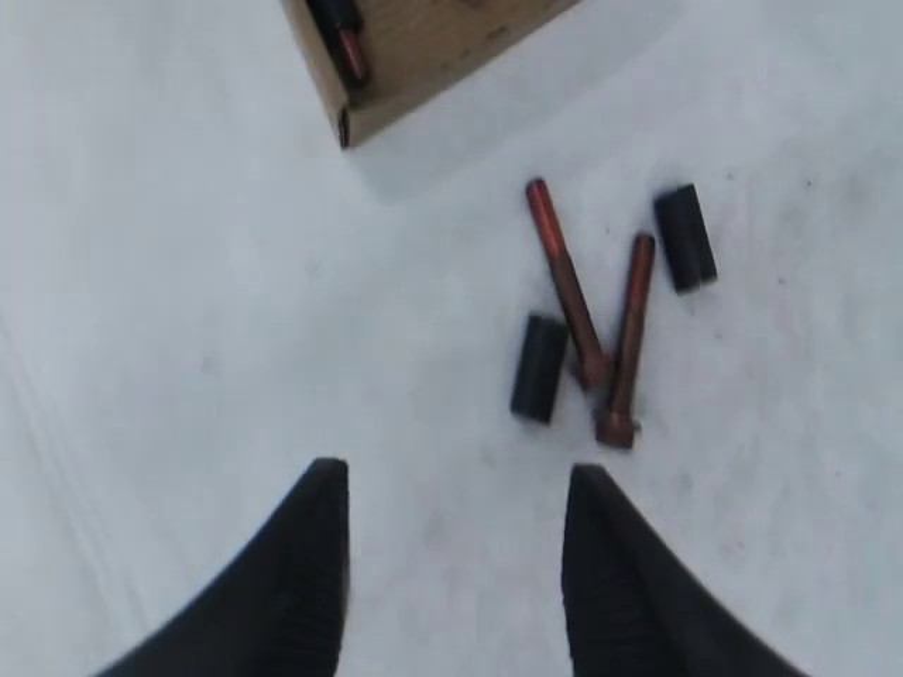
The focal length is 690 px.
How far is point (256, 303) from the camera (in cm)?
26.1
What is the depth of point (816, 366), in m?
0.287
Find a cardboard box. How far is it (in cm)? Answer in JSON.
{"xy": [421, 43], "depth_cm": 26.7}
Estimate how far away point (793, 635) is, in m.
0.282
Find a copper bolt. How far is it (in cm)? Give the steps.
Pixel: (594, 360)
Endpoints: (539, 179), (599, 385)
Size in the image = sqrt((599 - 539)^2 + (385 - 179)^2) = 215 px
Actual size: about 8.3 cm
Distance from the camera = focal length * actual size / size in the image = 690 * 8.3 / 215 = 26.6 cm
